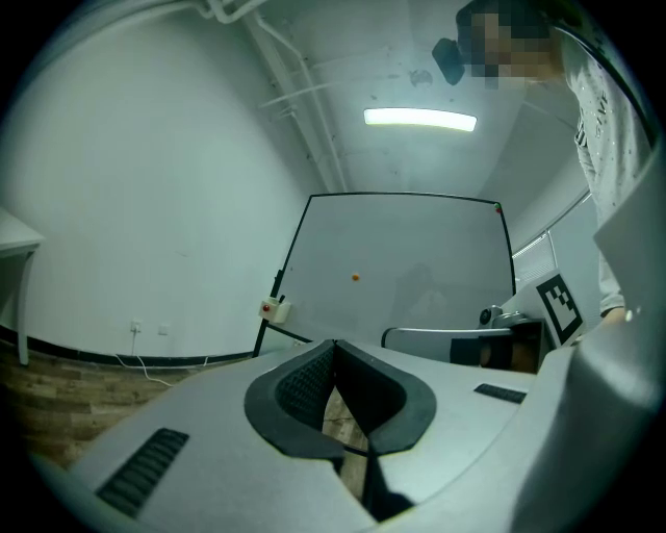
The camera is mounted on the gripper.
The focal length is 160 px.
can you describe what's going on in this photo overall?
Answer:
it's a wide fisheye view of a plain room with pale walls, a wood-look floor and a long ceiling light. a large whiteboard with a dark frame stands at the back, and a person in a light top is at the upper right with their face pixelated. the gripper's black fingers and pale body fill the bottom of the view.
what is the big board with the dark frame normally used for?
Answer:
writing and drawing with markers
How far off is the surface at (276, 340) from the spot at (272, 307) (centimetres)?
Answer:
190.8 cm
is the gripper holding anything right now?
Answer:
no, the gripper's black fingers don't have anything between them.
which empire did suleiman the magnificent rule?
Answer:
the ottoman empire
